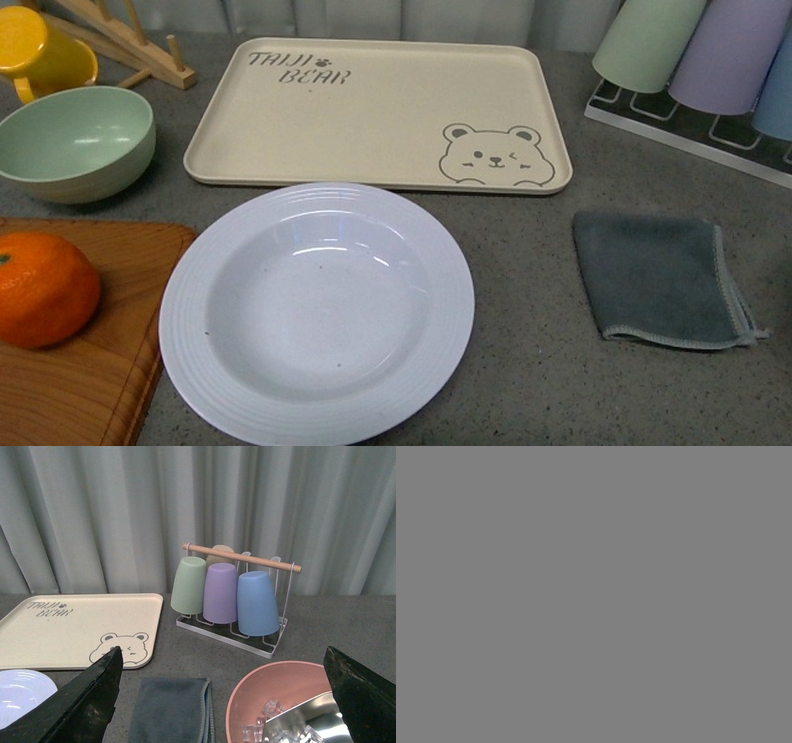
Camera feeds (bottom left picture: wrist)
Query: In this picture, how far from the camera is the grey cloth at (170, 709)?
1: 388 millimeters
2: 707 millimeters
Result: 1
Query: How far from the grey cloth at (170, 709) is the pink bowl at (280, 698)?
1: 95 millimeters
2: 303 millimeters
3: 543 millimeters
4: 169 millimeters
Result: 4
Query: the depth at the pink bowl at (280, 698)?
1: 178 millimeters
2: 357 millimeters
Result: 2
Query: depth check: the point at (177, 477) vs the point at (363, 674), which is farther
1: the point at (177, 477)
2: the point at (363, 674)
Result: 1
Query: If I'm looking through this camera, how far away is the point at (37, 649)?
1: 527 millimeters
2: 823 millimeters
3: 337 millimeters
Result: 1
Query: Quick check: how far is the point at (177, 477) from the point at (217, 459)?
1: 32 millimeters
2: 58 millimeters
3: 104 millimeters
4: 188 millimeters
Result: 3
